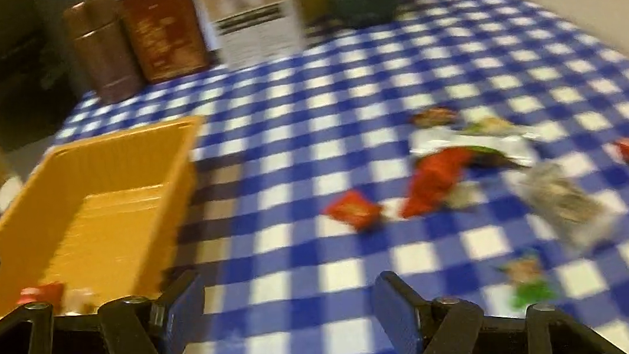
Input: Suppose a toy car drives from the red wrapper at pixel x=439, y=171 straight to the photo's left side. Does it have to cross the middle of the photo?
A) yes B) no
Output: A
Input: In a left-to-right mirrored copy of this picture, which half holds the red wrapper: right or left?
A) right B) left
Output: B
